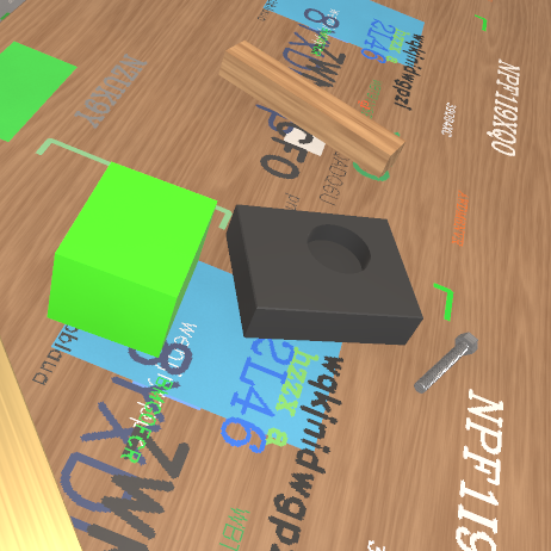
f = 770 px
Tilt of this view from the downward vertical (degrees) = 46 degrees
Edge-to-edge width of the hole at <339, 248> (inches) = 1.1 in
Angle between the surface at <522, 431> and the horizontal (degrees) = 0 degrees
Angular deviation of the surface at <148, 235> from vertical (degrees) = 90 degrees
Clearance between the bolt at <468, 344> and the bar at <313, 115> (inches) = 3.9 in
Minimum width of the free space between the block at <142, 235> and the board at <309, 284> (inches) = 0.5 in
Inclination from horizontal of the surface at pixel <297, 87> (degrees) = 1 degree
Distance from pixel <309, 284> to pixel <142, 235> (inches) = 2.7 in
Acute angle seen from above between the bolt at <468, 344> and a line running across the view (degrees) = 48 degrees
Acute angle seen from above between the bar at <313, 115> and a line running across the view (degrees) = 33 degrees
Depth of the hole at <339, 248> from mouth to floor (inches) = 0.4 in
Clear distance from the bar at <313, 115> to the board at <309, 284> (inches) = 2.0 in
